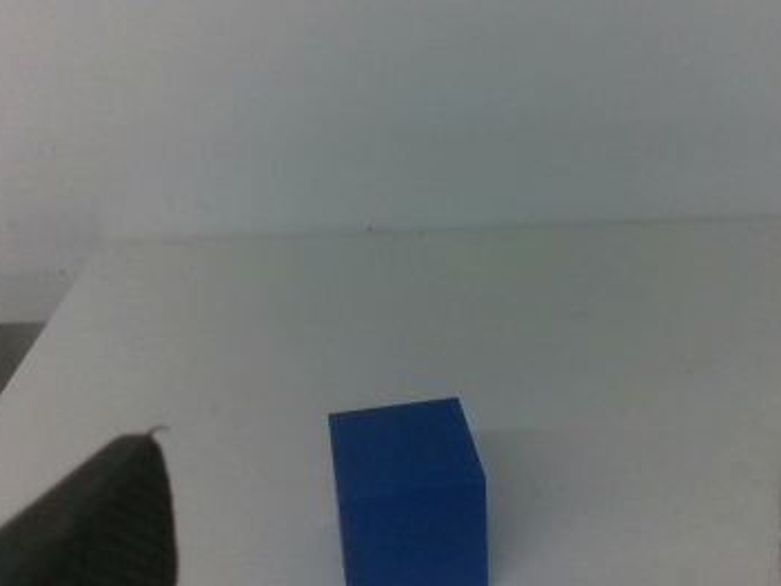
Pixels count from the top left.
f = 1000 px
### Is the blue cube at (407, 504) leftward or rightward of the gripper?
left

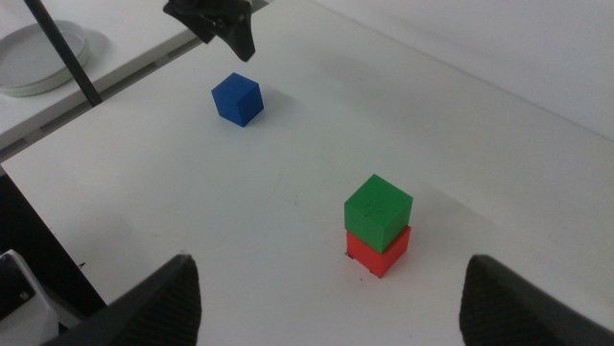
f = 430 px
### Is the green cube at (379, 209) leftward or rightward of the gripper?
right

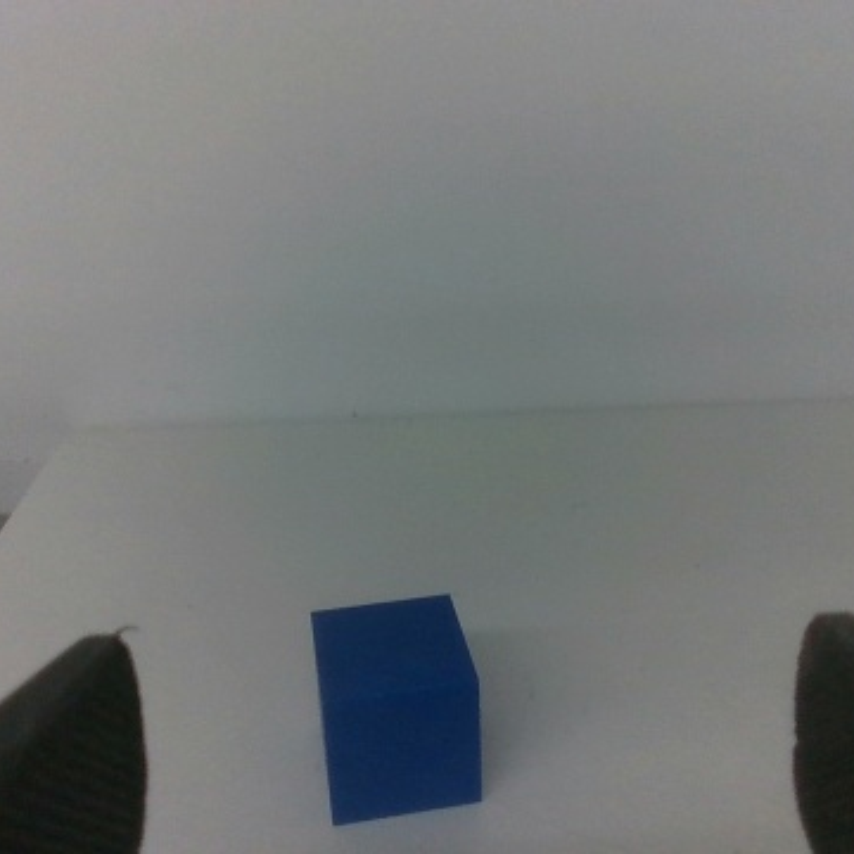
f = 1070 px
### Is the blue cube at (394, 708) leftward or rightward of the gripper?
left

